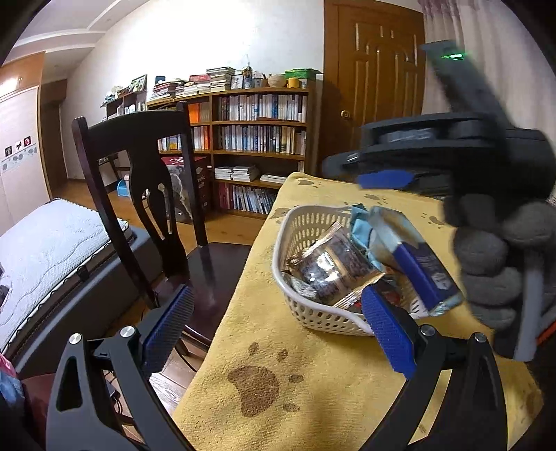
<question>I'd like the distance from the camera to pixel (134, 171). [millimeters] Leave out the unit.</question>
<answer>469</answer>
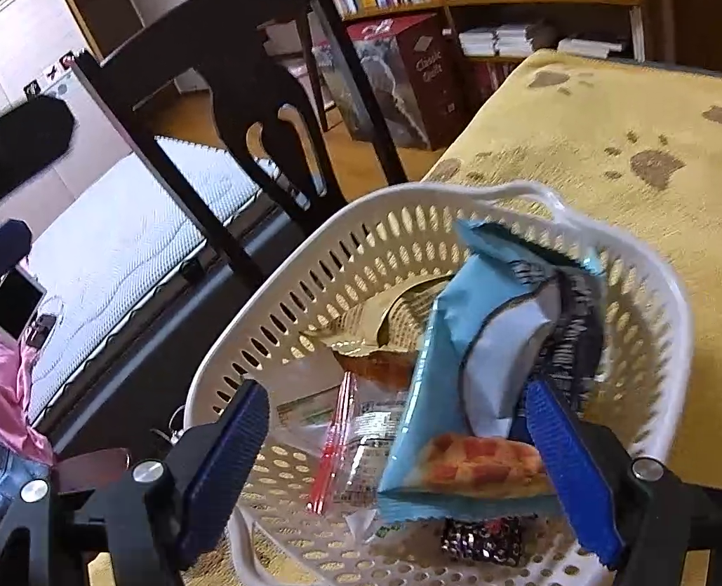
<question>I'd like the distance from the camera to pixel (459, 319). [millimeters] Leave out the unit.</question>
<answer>131</answer>
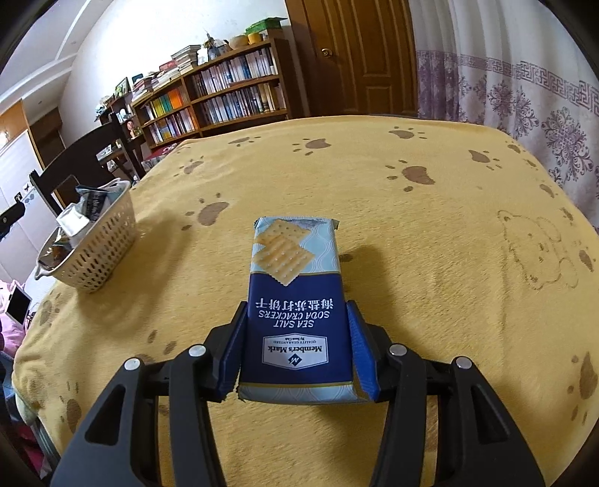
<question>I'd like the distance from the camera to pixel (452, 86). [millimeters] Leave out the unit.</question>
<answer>721</answer>
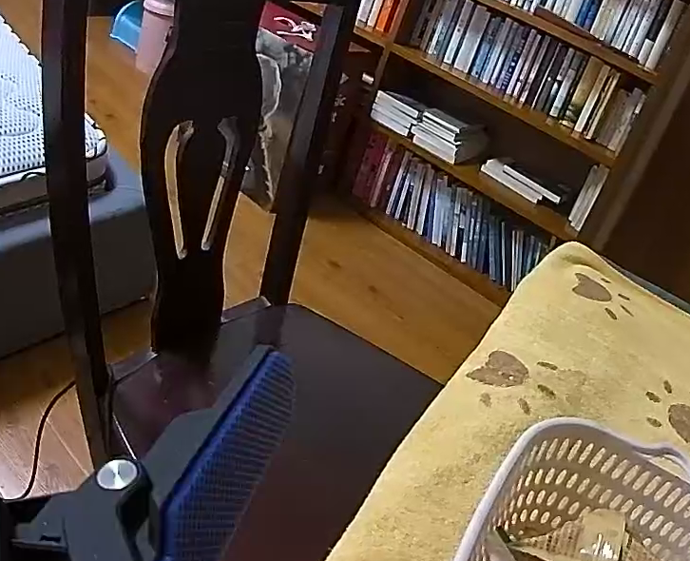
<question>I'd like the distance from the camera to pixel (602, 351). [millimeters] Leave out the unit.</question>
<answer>418</answer>
